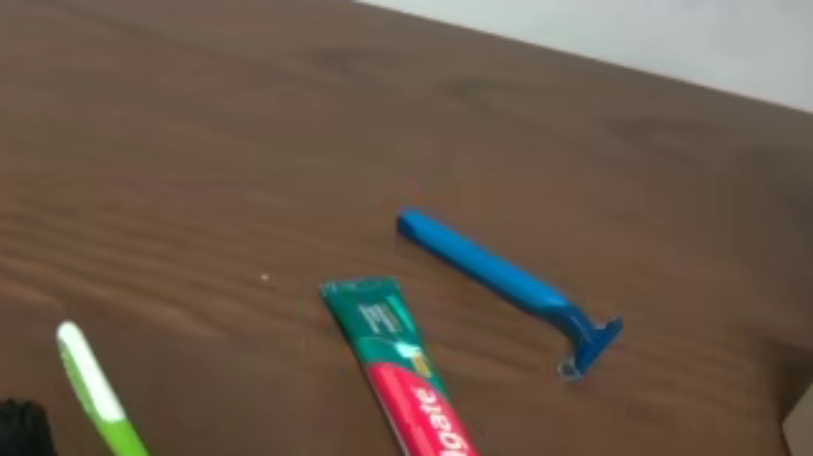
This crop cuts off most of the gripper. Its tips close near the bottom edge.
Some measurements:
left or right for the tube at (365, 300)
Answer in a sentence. To bring the tool in line with the tube at (365, 300), nudge it left.
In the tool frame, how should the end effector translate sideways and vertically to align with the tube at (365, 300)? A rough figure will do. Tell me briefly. Shift 2 cm left and 13 cm down.
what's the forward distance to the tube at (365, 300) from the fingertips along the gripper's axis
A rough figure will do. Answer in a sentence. The remaining forward travel before the fingers are even with the tube at (365, 300) is 20 cm.
